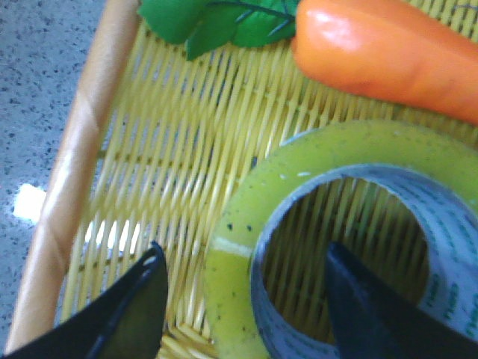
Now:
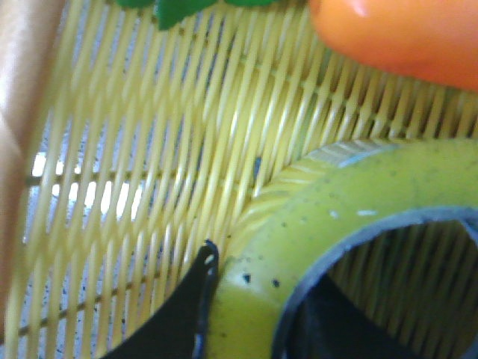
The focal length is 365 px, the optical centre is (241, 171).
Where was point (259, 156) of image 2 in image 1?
[255, 156]
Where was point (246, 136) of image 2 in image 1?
[245, 141]
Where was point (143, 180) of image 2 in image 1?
[169, 168]
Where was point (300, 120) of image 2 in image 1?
[286, 130]
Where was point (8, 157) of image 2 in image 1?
[89, 135]
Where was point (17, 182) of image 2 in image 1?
[92, 153]
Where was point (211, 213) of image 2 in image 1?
[218, 200]
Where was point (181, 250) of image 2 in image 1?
[193, 229]
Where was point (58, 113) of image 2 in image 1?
[121, 109]
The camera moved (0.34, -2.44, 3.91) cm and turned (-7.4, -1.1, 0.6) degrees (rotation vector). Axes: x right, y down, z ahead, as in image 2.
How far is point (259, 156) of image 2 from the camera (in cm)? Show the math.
In image 1: (255, 156)
Lens distortion: small
With the camera's turn undone = (255, 156) rotated by (7.4, 1.1, -0.6) degrees = (262, 108)
Disparity in y = 108 - 156 = -48 px
Pixels from centre = 108 - 171 = -63 px
Depth = (focal length × move down - pixels from centre × move ahead) / disparity = (365 × (-2.44) - (-63) × 3.91) / (-48) = (-890.6 - (-246.33)) / (-48) = -644.27 / (-48) = 13.4 cm
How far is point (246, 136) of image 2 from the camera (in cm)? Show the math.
In image 1: (245, 141)
Lens distortion: small
With the camera's turn undone = (245, 141) rotated by (7.4, 1.1, -0.6) degrees = (252, 93)
Disparity in y = 93 - 136 = -43 px
Pixels from centre = 93 - 171 = -78 px
Depth = (focal length × move down - pixels from centre × move ahead) / disparity = (365 × (-2.44) - (-78) × 3.91) / (-43) = (-890.6 - (-304.98)) / (-43) = -585.62 / (-43) = 13.6 cm
